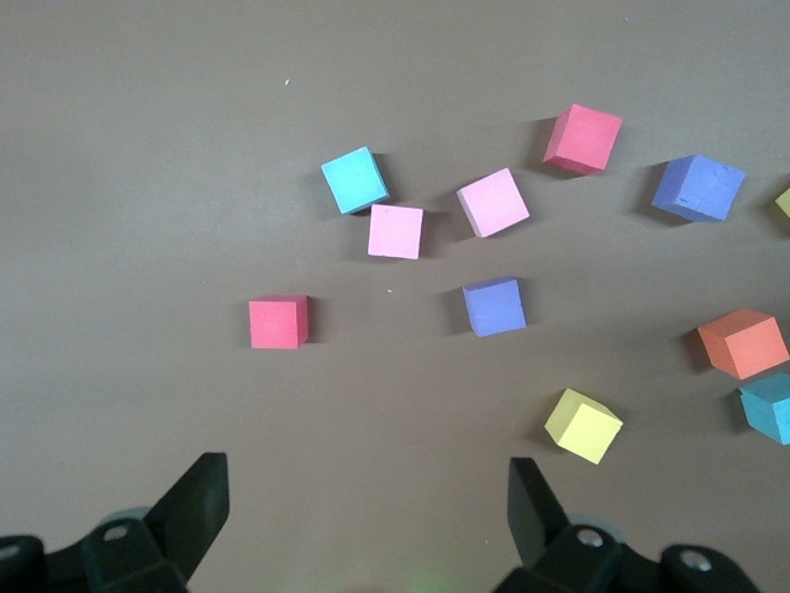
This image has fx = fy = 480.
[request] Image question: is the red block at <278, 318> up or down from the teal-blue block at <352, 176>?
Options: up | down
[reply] down
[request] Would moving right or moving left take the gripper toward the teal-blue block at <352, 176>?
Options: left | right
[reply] left
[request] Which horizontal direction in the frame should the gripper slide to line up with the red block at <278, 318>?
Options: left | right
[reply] left
